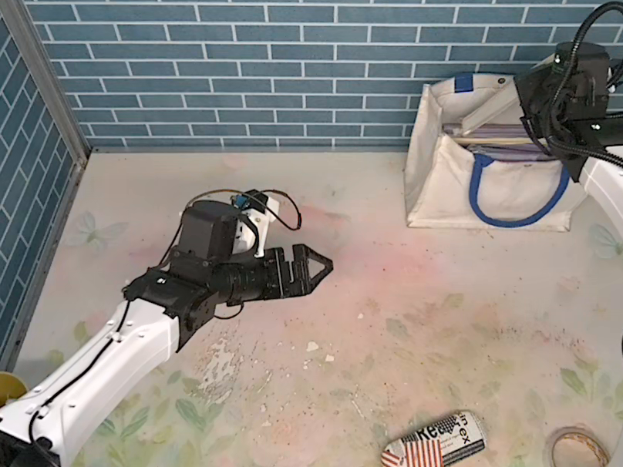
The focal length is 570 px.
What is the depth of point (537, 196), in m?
1.003
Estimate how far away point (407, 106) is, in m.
1.183
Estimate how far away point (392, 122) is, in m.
1.216
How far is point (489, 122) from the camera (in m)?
0.900
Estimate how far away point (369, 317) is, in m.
0.982
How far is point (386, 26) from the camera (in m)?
1.044
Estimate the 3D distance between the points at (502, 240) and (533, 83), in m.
0.369
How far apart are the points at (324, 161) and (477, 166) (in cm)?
40.1
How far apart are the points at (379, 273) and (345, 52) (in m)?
0.423
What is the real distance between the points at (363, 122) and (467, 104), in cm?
24.1
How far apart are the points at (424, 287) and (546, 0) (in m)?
0.553
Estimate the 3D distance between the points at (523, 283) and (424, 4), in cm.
53.1
